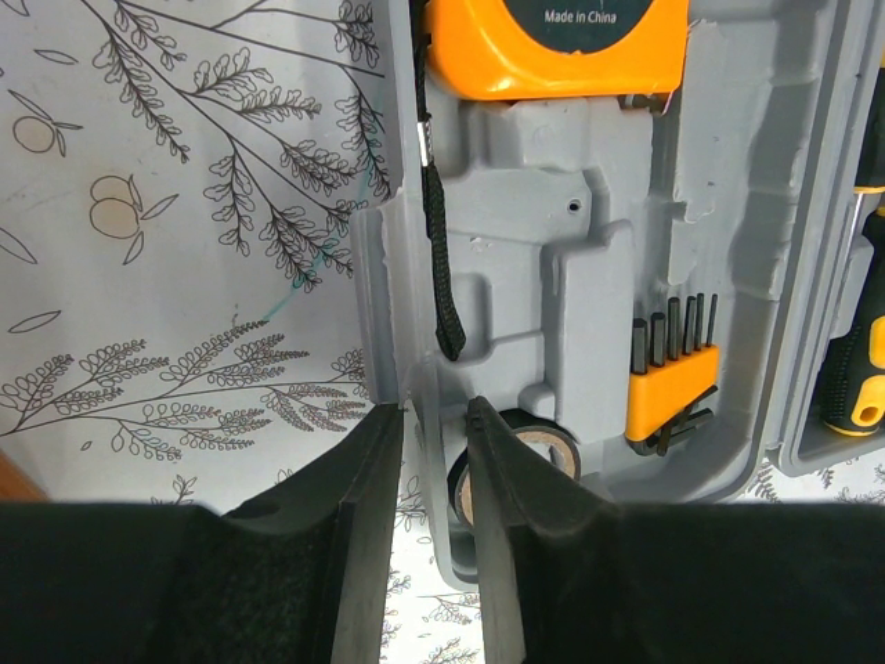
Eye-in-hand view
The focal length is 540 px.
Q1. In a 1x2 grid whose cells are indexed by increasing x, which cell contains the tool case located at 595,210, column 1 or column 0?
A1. Column 1

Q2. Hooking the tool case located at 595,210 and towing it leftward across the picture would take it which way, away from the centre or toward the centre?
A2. Toward the centre

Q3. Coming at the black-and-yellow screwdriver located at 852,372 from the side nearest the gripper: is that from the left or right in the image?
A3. Left

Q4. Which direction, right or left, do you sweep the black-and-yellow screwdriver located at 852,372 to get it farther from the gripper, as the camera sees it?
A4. Right

